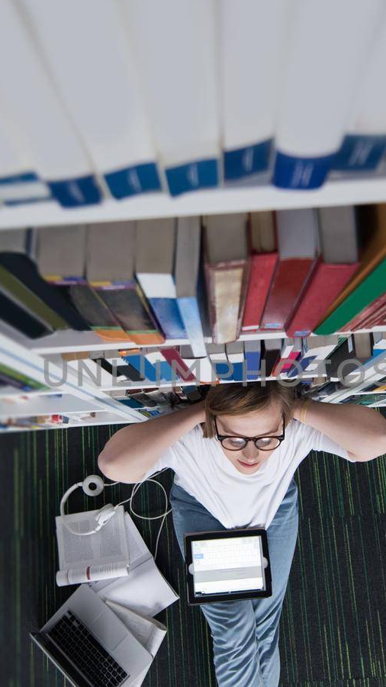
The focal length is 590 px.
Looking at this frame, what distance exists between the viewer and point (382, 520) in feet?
7.32

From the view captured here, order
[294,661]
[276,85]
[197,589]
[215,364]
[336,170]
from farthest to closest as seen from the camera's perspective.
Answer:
1. [294,661]
2. [197,589]
3. [215,364]
4. [336,170]
5. [276,85]

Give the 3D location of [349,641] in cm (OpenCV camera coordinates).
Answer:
(58, 111, 213)

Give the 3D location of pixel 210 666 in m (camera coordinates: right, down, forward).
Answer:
(0.07, 1.19, 2.12)

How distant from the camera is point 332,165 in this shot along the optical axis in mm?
569

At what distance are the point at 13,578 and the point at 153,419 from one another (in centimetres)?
101

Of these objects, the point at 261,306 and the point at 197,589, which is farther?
the point at 197,589

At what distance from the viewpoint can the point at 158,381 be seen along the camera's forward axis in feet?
4.88

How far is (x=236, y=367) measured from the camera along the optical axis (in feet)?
4.60

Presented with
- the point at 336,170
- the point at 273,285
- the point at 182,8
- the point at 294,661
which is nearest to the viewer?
the point at 182,8

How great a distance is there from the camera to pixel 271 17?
407 mm

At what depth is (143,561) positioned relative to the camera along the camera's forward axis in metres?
2.15

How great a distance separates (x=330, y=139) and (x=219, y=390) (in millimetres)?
1101

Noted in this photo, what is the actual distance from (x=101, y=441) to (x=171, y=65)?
6.67 ft

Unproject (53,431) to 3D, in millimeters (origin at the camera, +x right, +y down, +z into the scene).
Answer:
(-561, 361, 2394)

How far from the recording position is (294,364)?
1.46 meters

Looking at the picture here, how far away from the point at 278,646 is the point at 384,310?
1638 mm

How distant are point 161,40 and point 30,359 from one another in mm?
807

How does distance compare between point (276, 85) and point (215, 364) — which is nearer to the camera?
point (276, 85)

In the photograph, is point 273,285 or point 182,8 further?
point 273,285

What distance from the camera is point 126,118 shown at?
50 cm

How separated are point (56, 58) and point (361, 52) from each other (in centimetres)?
22

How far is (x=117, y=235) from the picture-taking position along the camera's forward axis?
75cm
